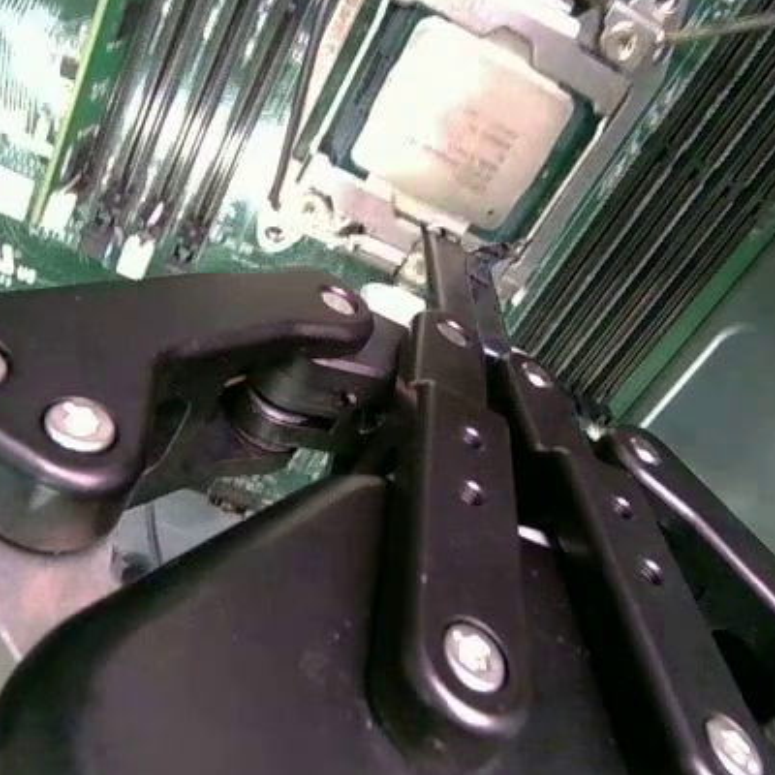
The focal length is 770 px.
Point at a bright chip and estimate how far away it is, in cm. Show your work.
Position in the image: (465, 123)
Edge pixels: (384, 82), (541, 170)
Span in pixels = √((541 - 384)² + (170 - 82)²) = 180 px
Real span ≈ 4.3 cm
Depth = focal length × real span / span in pixels = 770 × 4.3 / 180 = 18.4 cm
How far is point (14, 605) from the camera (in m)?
0.065
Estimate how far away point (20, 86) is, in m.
0.182
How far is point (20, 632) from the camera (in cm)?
6.3
